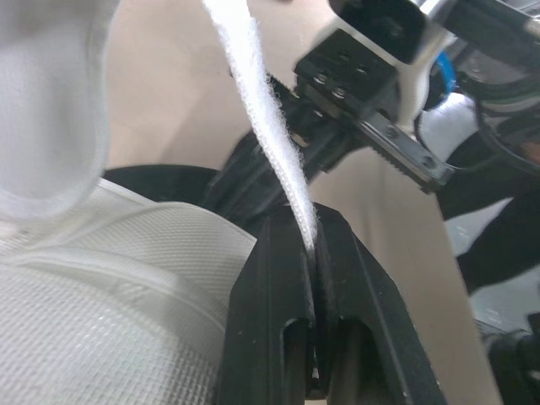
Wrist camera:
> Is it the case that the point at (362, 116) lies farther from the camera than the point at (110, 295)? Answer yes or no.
Yes.
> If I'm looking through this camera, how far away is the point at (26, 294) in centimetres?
Roughly 6.9 centimetres.
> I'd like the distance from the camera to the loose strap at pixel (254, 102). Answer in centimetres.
Roughly 6.6 centimetres.
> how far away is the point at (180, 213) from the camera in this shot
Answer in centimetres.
Roughly 10.7 centimetres.
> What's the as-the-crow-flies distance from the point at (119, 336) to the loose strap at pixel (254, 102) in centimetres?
Roughly 5.3 centimetres.
